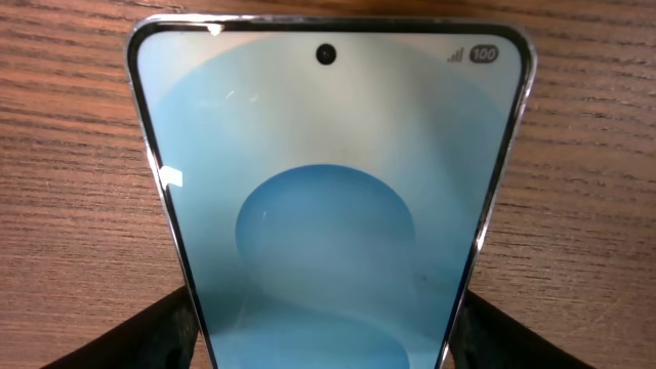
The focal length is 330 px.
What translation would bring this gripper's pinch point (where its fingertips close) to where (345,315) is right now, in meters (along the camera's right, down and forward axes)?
(0.005, -0.001, -0.011)

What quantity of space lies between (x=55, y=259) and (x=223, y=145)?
0.067m

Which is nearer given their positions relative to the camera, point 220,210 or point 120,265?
point 220,210

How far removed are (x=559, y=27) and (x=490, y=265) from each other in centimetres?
5.9

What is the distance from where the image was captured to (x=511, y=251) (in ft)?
0.287

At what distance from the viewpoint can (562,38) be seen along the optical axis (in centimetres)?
6.3

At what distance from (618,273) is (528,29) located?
7.5 centimetres

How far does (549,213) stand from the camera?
0.082 m

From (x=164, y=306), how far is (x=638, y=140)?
113 millimetres

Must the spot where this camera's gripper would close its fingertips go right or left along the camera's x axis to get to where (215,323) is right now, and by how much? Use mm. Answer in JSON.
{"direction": "left", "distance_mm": 28}

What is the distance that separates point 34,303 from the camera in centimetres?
9.9

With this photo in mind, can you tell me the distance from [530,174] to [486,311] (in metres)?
0.033

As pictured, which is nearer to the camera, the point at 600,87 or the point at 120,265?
the point at 600,87

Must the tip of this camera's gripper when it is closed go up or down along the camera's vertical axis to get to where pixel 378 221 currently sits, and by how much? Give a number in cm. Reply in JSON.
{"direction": "up", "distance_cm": 2.6}

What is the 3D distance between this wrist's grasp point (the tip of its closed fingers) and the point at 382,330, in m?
0.018

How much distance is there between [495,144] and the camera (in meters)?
0.064

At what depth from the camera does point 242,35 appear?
5.6 cm

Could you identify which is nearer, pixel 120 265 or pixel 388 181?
pixel 388 181

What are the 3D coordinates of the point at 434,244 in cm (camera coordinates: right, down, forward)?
(2.4, 1.3, 7.5)

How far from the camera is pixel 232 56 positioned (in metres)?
0.057

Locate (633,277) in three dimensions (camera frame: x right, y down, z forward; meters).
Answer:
(0.085, 0.026, 0.092)

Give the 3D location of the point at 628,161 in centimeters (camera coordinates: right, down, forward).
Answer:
(6.8, -0.5, 7.5)

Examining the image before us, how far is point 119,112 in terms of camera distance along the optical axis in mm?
70

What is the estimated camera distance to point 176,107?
6.1 centimetres

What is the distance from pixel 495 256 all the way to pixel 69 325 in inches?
5.12
